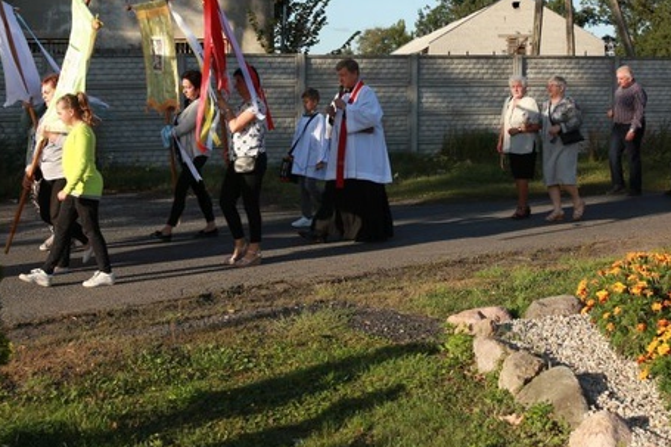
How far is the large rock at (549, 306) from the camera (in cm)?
720.7
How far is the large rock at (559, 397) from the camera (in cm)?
532.4
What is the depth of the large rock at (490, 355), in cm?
608.2
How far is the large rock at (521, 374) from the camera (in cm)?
570.5
